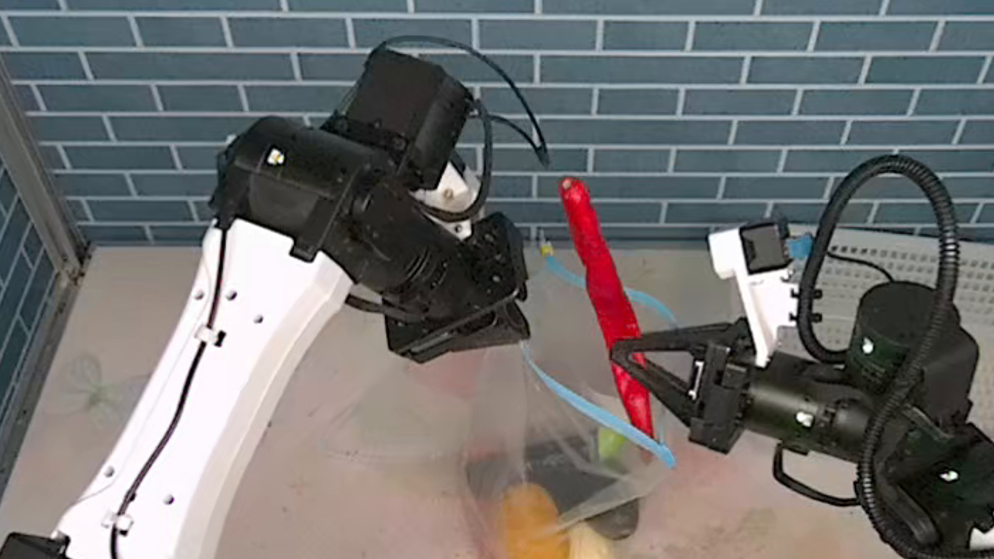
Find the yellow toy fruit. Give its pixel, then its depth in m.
(531, 539), 0.862 m
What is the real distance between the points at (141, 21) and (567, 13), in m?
0.424
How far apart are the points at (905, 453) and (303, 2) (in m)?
0.717
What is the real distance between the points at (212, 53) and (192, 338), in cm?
65.6
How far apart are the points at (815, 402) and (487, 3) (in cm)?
55.9
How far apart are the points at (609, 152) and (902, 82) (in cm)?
31.5
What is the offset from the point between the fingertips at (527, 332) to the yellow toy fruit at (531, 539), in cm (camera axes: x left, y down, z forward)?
-0.3, 17.0, 10.7
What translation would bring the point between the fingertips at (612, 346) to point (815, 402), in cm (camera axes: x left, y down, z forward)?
-12.4, 3.5, -6.6
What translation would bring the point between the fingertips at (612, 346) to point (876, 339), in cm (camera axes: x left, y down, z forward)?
-13.9, -0.5, -13.8
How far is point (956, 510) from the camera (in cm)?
59.1
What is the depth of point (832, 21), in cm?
103.4
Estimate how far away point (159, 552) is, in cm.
47.5
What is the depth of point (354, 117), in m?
0.585
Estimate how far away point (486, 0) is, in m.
1.018
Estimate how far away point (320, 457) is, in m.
1.051
